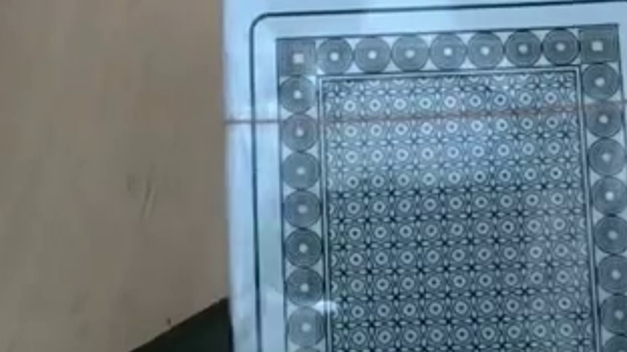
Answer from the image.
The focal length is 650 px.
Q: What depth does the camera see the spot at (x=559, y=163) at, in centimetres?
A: Roughly 9.0 centimetres.
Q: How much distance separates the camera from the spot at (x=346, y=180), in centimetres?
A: 9.4 centimetres, roughly.
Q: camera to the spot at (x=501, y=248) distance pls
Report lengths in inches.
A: Maybe 3.5 inches.
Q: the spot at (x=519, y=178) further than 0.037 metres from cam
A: yes
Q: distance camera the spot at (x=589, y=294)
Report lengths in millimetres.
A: I'd estimate 88 millimetres.
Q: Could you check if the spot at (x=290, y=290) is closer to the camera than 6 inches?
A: yes
